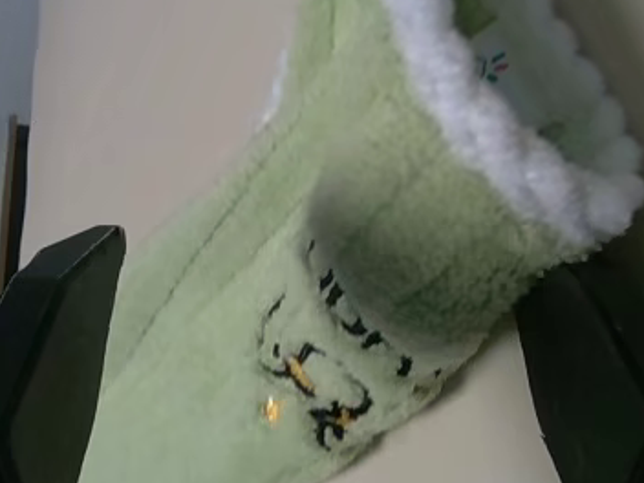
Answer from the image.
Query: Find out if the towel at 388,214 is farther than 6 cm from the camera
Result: Yes
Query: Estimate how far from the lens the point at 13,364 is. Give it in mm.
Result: 81 mm or so.
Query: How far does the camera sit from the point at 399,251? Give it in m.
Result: The camera is 0.128 m from the point at 399,251.
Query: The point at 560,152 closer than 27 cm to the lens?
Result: Yes
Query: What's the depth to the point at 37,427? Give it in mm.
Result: About 83 mm.
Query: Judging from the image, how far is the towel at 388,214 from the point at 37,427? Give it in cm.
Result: Estimated: 6.8 cm.
